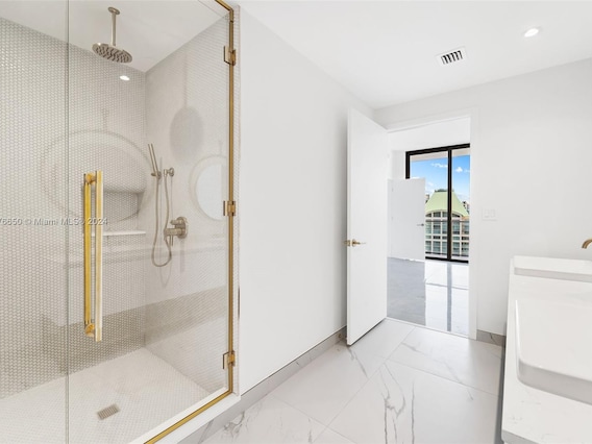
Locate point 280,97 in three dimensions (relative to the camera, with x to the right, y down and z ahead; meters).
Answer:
(-0.10, -0.87, 2.00)

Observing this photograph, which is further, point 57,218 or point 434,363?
point 434,363

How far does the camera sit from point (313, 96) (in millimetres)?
2294

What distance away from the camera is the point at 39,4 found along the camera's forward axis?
1163mm

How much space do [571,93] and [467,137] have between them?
12.3 ft

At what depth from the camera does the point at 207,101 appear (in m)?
1.69

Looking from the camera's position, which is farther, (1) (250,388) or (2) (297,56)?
(2) (297,56)

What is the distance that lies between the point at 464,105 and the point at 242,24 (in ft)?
6.92

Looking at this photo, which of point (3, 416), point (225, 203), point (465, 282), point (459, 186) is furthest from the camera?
point (459, 186)

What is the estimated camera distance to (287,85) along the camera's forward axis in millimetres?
2043

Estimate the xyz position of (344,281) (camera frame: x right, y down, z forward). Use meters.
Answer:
(0.48, 0.58, 2.72)

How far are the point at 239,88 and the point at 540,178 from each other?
2.47 meters

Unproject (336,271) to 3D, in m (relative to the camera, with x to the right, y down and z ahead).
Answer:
(0.38, 0.46, 2.60)

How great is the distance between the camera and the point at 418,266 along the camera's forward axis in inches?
227

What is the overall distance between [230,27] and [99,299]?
1.62 metres

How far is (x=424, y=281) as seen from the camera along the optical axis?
15.4 feet

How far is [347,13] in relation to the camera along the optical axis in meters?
1.69

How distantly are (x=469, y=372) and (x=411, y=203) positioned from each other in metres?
4.68

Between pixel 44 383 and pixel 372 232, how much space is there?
2495 mm

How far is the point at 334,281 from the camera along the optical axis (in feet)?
8.44

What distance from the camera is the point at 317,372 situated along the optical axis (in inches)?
84.3

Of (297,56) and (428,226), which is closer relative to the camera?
(297,56)

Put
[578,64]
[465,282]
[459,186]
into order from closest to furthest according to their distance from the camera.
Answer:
1. [578,64]
2. [465,282]
3. [459,186]
